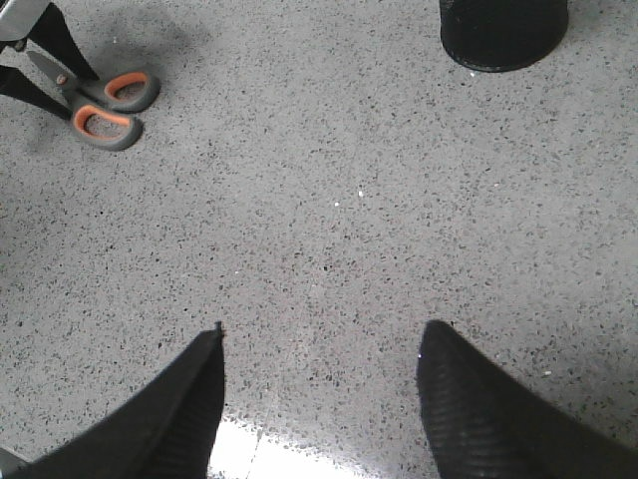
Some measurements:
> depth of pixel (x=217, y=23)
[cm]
~43.3 centimetres
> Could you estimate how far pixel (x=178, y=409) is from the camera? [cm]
~8.0 centimetres
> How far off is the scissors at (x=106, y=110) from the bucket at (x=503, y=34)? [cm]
~31.9 centimetres
